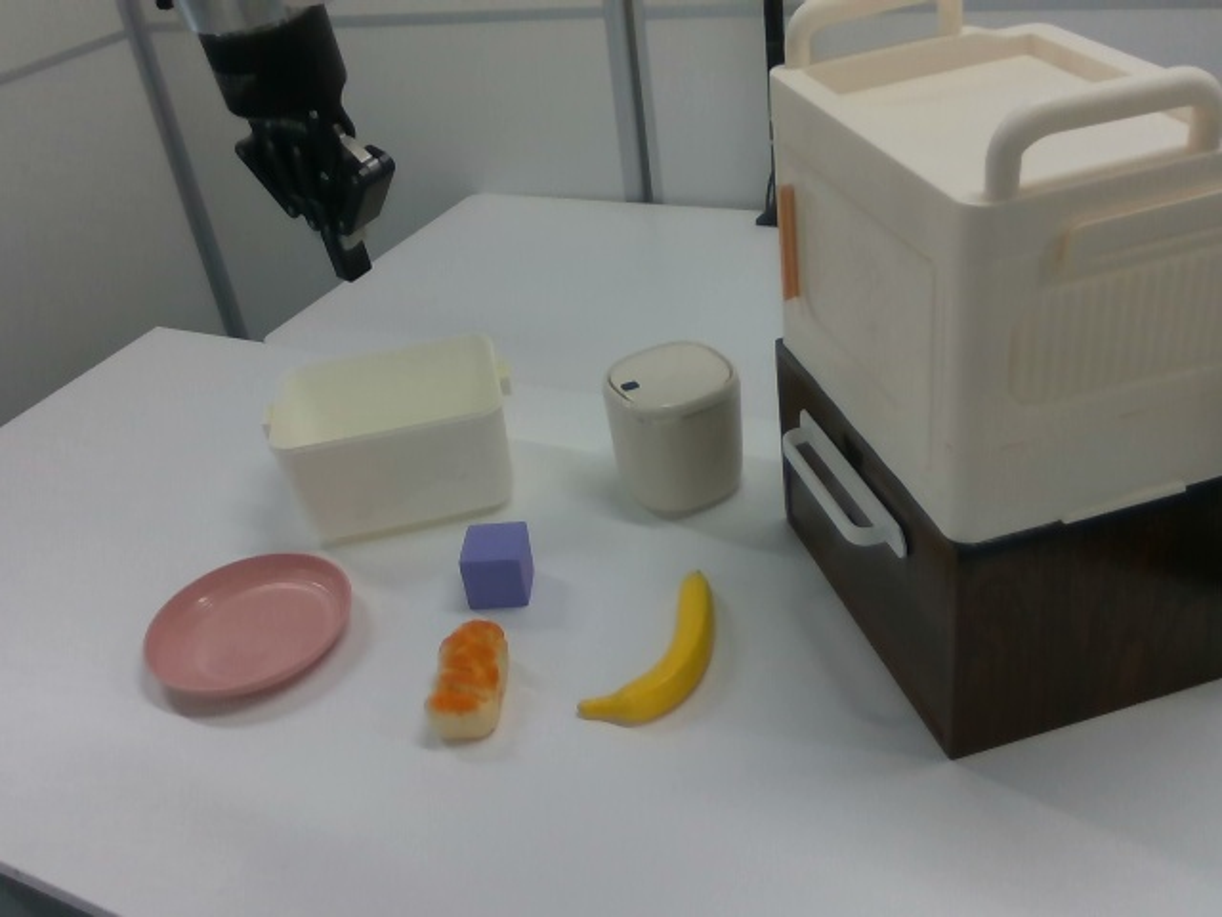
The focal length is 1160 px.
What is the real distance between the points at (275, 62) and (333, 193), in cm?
9.5
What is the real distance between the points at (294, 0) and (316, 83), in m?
0.050
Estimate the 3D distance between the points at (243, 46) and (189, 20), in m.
0.031
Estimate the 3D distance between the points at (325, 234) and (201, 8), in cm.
16.5
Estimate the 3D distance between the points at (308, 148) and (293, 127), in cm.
1.6
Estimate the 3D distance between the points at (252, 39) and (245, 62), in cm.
1.5
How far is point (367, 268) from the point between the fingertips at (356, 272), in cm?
1.5
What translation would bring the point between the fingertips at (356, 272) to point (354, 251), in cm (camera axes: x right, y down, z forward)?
0.4, -1.0, -2.6
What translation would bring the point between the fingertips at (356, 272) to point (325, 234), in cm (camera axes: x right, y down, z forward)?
-1.4, -2.1, -2.7
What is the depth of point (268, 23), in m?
0.651
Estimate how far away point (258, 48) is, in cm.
65.1
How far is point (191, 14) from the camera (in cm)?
64.0
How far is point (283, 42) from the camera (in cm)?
65.4
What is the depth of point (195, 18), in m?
0.640
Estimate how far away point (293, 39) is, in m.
0.656
